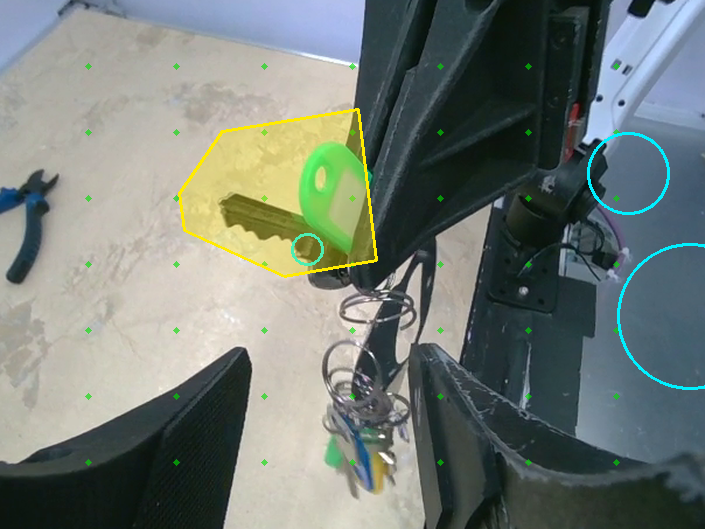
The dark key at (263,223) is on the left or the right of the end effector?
left

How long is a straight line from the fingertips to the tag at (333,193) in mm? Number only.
48

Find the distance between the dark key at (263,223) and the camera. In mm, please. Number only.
114

